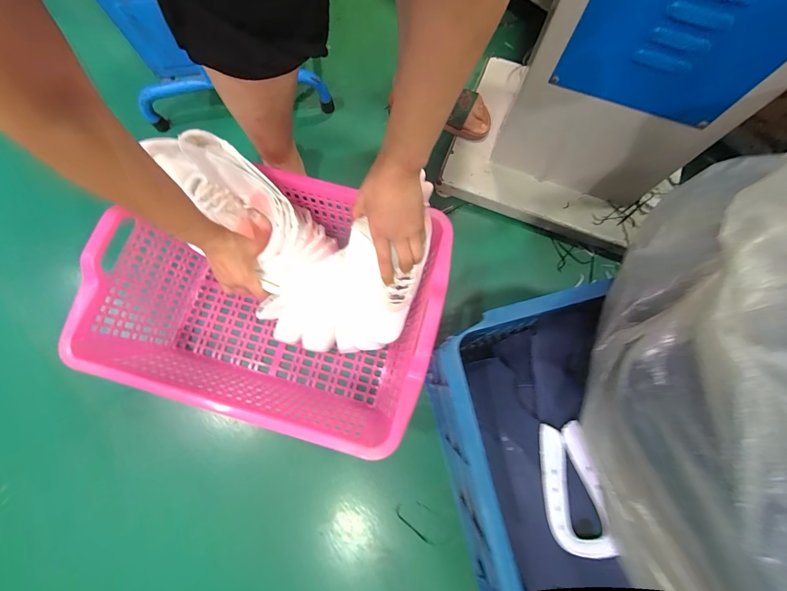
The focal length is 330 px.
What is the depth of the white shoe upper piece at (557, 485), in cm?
33.2
